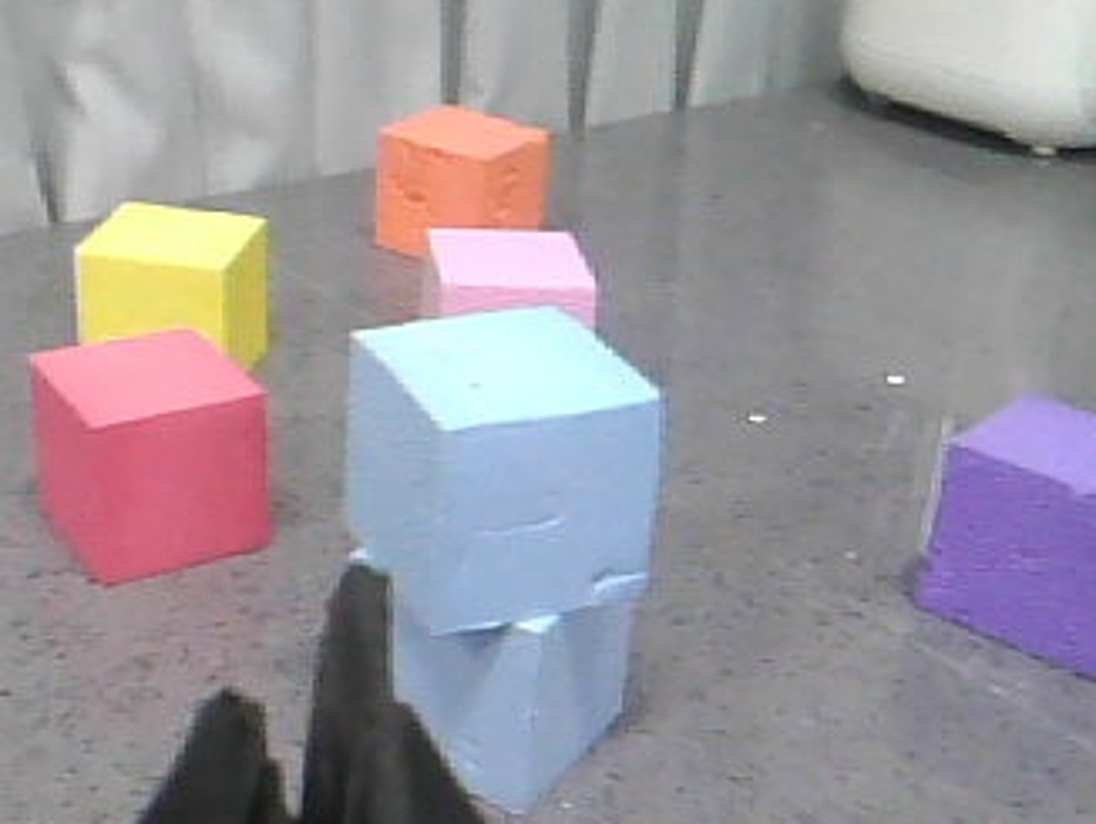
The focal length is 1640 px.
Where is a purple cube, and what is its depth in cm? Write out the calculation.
Location: (1067, 509)
Edges: (1020, 648), (1095, 414)
Span in pixels = sqrt((1095 - 1020)**2 + (648 - 414)**2) = 246 px
Actual span ~ 8.0 cm
Distance = focal length * actual span / span in pixels = 1640 * 8.0 / 246 = 53.3 cm
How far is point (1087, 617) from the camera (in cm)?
50.3
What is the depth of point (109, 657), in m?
0.503
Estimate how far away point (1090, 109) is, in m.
0.959
